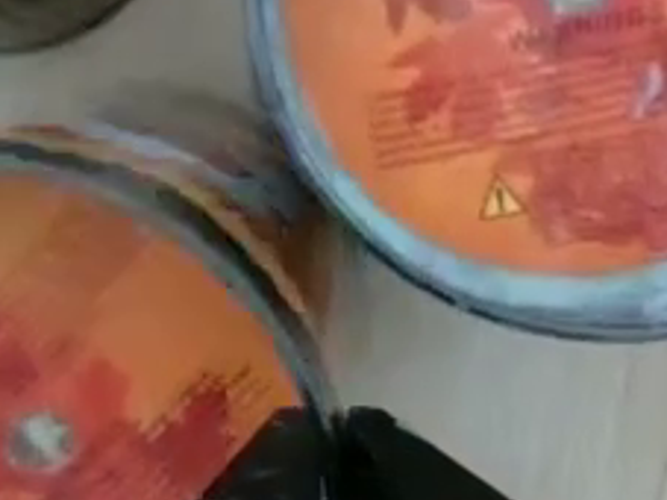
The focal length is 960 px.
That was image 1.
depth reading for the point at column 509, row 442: 19.4 cm
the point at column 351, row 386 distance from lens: 19.5 cm
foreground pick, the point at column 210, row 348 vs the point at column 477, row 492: the point at column 477, row 492
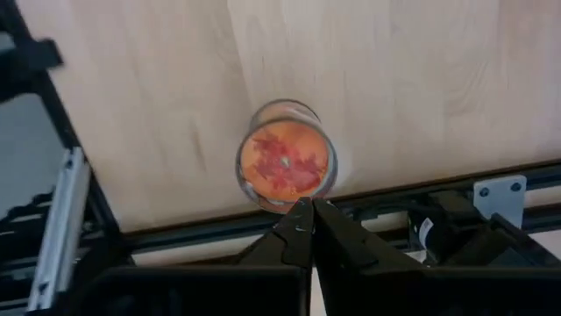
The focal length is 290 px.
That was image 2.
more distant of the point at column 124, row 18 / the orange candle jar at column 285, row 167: the point at column 124, row 18
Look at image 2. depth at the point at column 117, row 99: 29.5 cm
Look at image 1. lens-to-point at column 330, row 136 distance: 10.1 cm
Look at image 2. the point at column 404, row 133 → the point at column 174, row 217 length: 27.8 cm
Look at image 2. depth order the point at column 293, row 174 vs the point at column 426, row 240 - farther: the point at column 426, row 240
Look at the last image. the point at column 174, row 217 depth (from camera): 33.9 cm
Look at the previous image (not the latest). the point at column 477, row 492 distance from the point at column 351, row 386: 11.4 cm
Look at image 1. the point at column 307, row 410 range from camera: 10.2 cm
